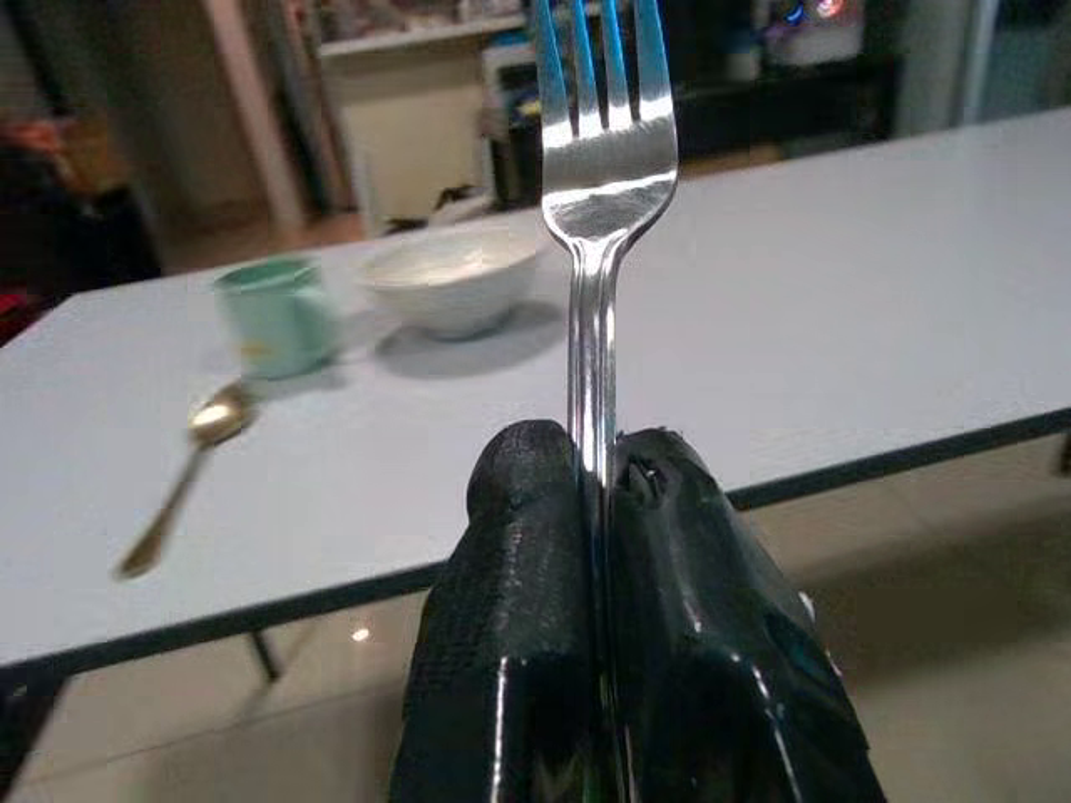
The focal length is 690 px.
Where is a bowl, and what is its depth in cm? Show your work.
Pixel: (452, 283)
Endpoints: (374, 294), (533, 271)
Apparent size = √((533 − 374)² + (294 − 271)²) = 161 px
Physical size ≈ 12.0 cm
Depth = focal length × physical size ÷ apparent size = 690 × 12.0 ÷ 161 = 51.4 cm
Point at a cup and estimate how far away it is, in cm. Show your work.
Pixel: (285, 322)
Endpoints: (237, 332), (328, 300)
Apparent size = √((328 − 237)² + (332 − 300)²) = 96 px
Physical size ≈ 7.1 cm
Depth = focal length × physical size ÷ apparent size = 690 × 7.1 ÷ 96 = 51.0 cm
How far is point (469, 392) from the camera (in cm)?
46.4
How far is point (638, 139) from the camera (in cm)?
12.4
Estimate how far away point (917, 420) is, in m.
0.360
